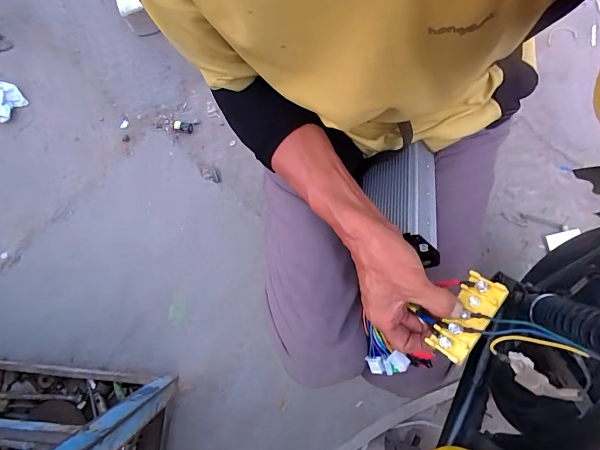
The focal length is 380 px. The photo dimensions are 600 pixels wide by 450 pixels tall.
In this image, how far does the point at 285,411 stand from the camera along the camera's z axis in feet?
2.697

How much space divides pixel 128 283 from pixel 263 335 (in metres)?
0.344

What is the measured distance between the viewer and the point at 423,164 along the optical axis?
50.0cm

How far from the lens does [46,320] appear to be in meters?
0.875

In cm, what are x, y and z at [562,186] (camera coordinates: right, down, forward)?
(61.0, -8.9, 89.4)

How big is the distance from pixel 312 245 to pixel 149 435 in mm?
582

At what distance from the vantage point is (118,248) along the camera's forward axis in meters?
0.909

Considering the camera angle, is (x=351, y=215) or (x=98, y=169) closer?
(x=351, y=215)

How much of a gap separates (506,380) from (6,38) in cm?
140.5

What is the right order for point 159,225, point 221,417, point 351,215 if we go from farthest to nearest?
point 159,225 > point 221,417 > point 351,215

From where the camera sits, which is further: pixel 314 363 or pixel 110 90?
pixel 110 90

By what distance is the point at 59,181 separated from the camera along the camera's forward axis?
3.011ft

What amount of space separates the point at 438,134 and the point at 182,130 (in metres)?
0.657

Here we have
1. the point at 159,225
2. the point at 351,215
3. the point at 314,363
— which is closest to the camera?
the point at 351,215

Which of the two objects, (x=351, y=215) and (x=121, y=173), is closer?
(x=351, y=215)

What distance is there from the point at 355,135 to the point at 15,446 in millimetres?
564

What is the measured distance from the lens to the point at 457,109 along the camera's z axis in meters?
0.479

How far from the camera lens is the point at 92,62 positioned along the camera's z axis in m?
0.982

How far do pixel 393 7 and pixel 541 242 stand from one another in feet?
2.760

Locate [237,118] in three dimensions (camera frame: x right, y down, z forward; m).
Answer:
(-0.074, -0.126, 0.450)

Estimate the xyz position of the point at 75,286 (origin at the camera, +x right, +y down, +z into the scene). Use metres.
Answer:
(-0.529, 0.145, 0.895)

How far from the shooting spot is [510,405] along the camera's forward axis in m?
0.654

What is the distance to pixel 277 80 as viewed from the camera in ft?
1.212
